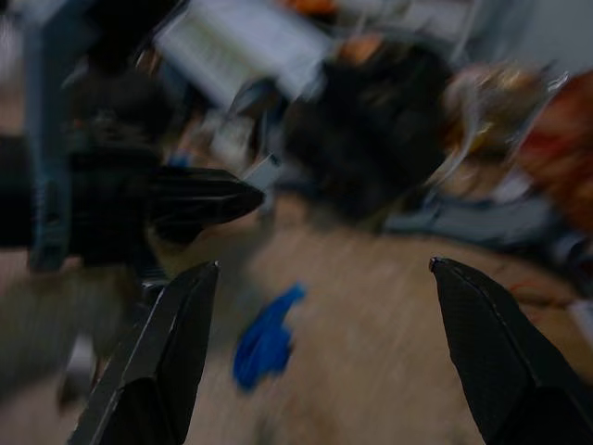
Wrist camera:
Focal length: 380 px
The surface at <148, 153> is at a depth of 17 centimeters.
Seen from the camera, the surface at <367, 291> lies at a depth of 21 centimeters.
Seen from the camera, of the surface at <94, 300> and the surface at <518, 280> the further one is the surface at <518, 280>.
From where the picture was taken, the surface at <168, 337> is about 7 centimeters away.
